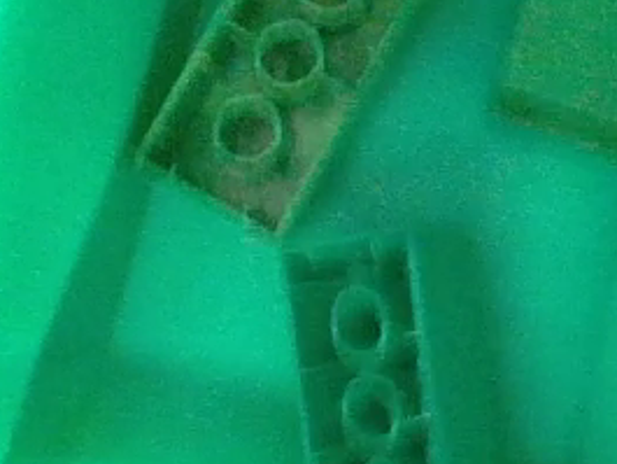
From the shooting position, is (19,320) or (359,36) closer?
(19,320)

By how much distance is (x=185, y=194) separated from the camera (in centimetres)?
19.9

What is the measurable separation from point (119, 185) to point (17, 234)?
39 millimetres

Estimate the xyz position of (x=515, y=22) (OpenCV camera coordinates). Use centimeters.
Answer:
(4.4, -4.4, 19.1)

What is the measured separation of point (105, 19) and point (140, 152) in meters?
0.027

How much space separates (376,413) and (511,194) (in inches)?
2.17

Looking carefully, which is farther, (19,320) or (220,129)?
(220,129)

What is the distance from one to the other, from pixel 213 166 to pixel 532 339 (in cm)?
7.4

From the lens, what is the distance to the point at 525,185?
0.619 ft

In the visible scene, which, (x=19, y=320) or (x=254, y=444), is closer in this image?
(x=19, y=320)

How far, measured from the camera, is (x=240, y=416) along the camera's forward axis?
194 mm

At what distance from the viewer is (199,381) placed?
0.643 ft

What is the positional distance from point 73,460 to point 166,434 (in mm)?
20

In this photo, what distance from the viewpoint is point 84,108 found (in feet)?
0.540

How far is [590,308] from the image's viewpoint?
0.185 metres

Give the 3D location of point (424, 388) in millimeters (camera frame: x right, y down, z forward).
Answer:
(21, 29, 165)

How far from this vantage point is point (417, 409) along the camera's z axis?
0.549ft

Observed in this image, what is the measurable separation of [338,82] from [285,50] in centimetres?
1.2

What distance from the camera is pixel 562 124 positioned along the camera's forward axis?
18.1 cm

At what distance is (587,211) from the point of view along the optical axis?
0.186 metres

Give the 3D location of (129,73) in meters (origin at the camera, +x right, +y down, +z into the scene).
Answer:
(-0.034, -0.030, 0.179)
